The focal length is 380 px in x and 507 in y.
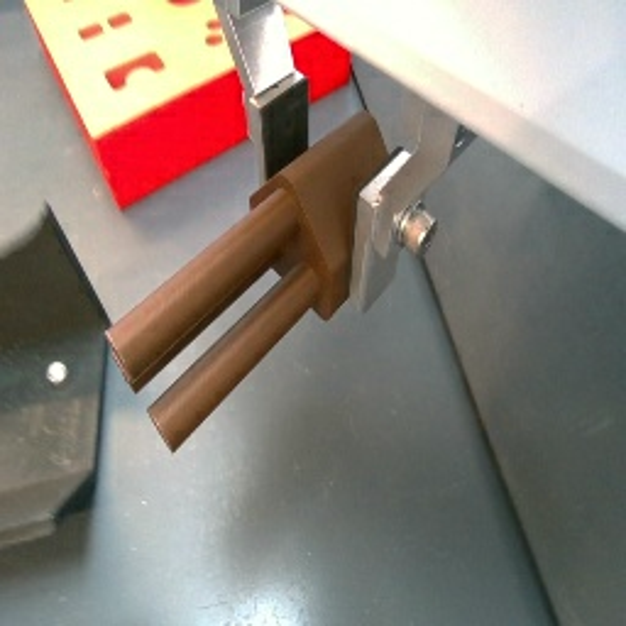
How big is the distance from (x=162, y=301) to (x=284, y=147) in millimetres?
64

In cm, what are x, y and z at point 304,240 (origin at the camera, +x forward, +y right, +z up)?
(12.3, -0.1, 1.7)

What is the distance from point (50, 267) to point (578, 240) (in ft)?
0.878

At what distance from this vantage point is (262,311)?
11.8 centimetres

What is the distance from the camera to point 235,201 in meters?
0.292

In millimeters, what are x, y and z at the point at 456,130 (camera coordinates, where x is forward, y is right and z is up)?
(90, 35, 32)

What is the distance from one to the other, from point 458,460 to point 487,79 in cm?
17.2

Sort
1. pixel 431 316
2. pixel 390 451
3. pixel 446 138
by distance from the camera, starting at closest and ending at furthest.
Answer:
pixel 446 138
pixel 390 451
pixel 431 316

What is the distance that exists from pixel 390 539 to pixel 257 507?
0.215ft

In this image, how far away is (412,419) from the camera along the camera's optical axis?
0.692 ft

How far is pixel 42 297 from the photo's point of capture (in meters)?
0.208

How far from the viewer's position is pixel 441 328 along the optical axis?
0.780ft

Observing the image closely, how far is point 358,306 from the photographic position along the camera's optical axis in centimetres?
13.0

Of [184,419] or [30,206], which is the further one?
[30,206]

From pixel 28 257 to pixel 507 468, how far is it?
0.253m

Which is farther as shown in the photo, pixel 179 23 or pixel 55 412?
pixel 179 23

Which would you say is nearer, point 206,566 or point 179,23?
point 206,566

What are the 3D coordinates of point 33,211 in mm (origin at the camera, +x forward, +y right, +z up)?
(290, -210, 59)

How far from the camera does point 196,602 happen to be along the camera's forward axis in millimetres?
172

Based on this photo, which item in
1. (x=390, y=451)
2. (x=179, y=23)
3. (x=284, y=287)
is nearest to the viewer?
(x=284, y=287)

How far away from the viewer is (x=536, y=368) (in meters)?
0.187

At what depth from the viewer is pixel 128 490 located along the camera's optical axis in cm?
19.5

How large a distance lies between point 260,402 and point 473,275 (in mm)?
136
